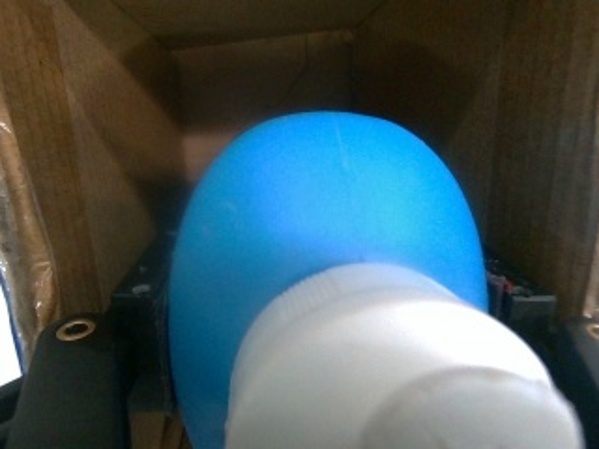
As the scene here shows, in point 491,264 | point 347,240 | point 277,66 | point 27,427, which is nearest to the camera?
point 27,427

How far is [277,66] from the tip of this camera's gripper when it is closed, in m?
0.13

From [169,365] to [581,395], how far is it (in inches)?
3.02

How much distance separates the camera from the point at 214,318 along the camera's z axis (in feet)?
0.26

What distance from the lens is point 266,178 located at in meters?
0.08

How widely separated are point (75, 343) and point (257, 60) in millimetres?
170

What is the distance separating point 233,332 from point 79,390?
0.092 feet

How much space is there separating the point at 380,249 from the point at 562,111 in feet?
0.15

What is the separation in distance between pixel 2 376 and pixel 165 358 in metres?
0.25

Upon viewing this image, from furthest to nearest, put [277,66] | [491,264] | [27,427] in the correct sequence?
1. [277,66]
2. [491,264]
3. [27,427]

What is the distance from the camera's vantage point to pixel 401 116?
0.16 meters

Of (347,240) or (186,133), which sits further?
(186,133)

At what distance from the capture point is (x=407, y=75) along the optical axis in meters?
0.15

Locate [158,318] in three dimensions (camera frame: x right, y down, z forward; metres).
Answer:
(-0.029, 0.020, 0.082)

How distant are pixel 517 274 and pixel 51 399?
97 mm

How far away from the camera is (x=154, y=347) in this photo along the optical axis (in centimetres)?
8.2

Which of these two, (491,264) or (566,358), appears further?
(491,264)

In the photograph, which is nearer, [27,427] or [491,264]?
[27,427]

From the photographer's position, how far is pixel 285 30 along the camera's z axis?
0.19 metres

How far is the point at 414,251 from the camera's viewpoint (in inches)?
3.22

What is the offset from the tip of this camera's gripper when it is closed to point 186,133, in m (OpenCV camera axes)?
(-0.060, -0.055, 0.093)

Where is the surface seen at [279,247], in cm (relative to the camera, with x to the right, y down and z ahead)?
(-0.4, 0.4, 7.6)

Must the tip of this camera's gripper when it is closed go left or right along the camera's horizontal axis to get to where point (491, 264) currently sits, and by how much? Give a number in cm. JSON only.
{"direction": "right", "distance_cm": 4.5}

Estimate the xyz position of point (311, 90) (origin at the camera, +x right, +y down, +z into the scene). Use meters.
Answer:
(0.006, -0.069, 0.211)

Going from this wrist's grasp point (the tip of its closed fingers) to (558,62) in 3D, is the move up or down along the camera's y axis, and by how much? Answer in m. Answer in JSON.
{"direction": "up", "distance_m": 0.039}

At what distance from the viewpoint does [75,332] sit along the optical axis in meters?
0.07

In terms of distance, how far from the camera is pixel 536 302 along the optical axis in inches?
3.44
